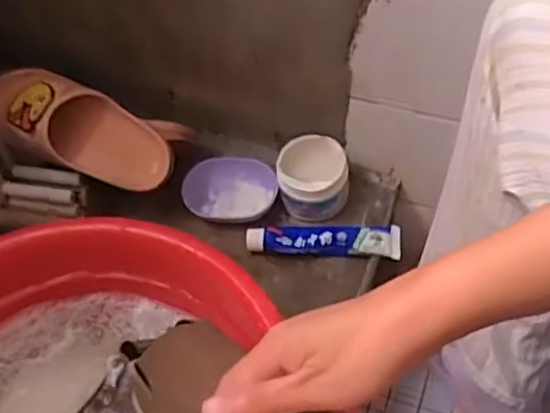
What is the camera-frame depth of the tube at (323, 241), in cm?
72.2
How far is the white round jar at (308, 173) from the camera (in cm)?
72.8
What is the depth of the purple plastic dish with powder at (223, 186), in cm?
74.9
